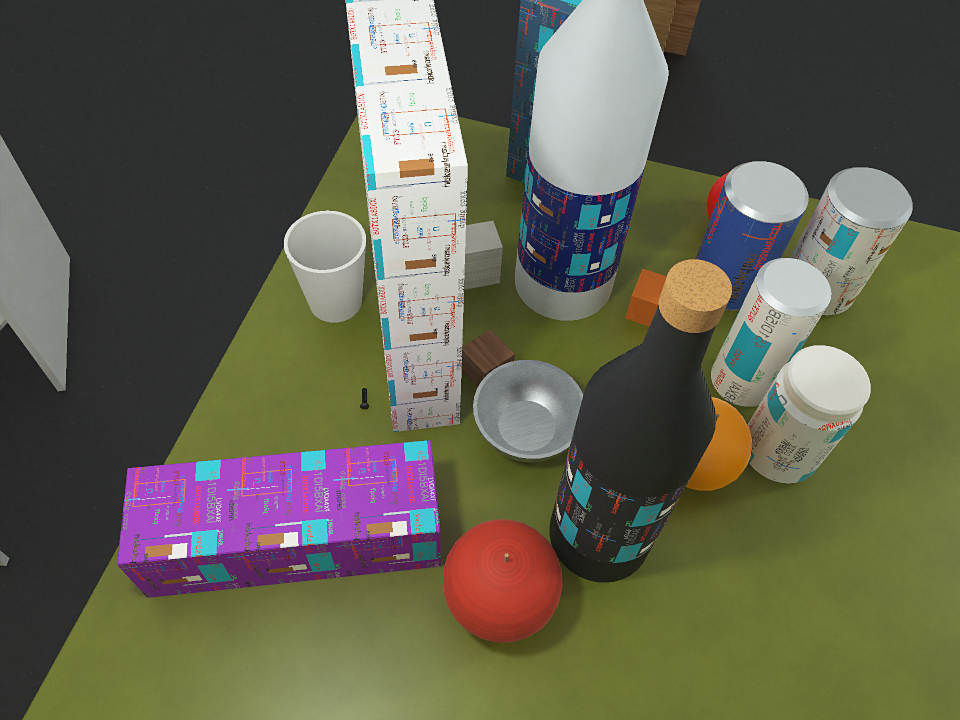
The direct distance between the jar at (807, 413) and the bowl at (527, 410) works out to 214 mm.
The physical width of the jar comes out to 59 mm.
Of the bottle at (640, 433) and the can at (853, 230), the one sitting further away is the can.
